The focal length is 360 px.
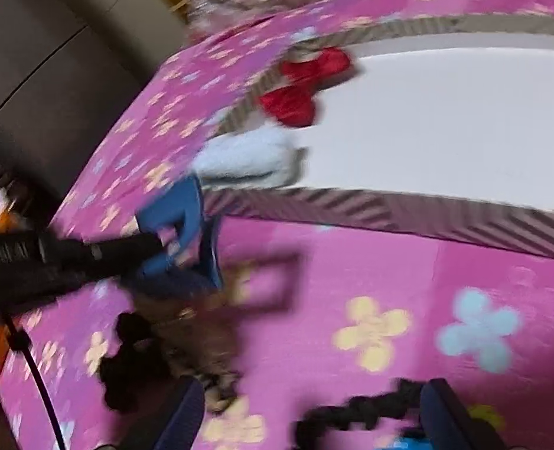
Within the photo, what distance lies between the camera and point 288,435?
153 millimetres

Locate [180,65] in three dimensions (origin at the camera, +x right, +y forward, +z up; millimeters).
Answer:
(-218, 738, 363)

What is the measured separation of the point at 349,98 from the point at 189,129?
0.825 ft

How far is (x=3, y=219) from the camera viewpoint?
18.26 inches

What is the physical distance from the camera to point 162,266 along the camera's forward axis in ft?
0.541

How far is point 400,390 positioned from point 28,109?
138.5 centimetres

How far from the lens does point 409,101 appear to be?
26.3 cm

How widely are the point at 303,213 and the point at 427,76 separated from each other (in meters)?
0.172

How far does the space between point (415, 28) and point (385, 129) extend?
13.2cm

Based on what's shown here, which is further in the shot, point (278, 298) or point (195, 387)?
point (278, 298)

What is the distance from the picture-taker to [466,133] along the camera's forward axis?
0.213 meters

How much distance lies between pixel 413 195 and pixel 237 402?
0.463ft

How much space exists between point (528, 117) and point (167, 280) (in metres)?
0.243

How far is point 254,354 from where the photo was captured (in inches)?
7.64

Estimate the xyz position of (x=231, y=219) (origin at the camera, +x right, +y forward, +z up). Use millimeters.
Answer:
(-36, 287, 5)

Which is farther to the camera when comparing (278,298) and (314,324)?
(278,298)

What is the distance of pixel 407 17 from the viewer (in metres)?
0.389

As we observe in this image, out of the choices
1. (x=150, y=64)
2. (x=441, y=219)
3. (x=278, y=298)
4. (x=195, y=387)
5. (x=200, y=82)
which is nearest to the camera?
(x=195, y=387)

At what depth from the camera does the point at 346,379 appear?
0.157m

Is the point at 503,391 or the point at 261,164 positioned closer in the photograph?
the point at 503,391

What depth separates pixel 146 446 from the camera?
0.073 meters

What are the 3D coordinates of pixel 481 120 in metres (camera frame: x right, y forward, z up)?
(0.136, 0.213, 0.077)

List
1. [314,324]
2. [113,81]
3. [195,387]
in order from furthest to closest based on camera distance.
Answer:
[113,81] → [314,324] → [195,387]
